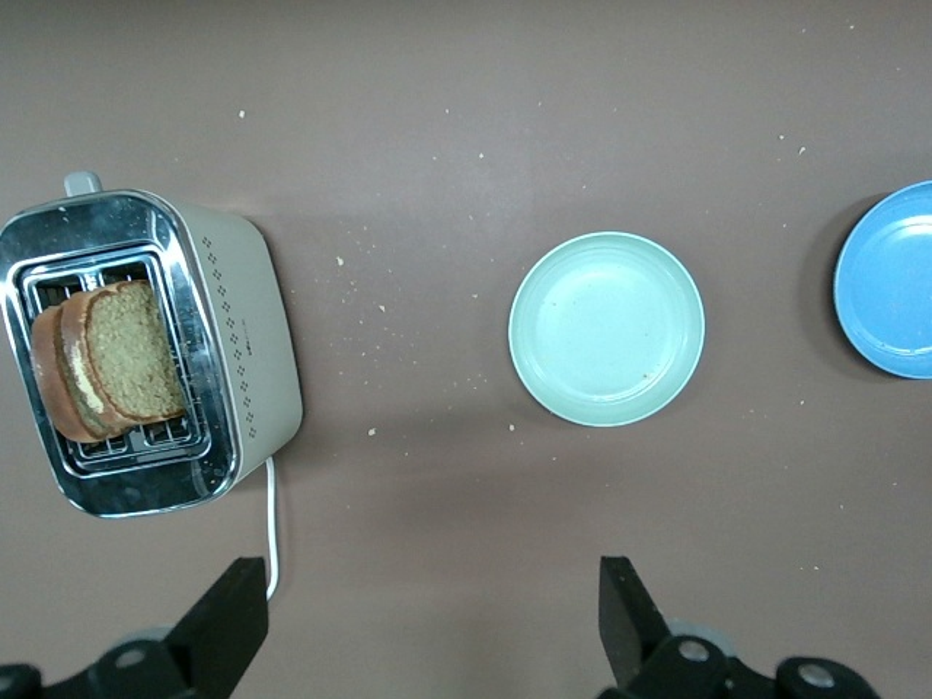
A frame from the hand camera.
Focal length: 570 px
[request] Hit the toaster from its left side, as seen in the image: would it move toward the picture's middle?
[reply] yes
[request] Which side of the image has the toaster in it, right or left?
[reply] left
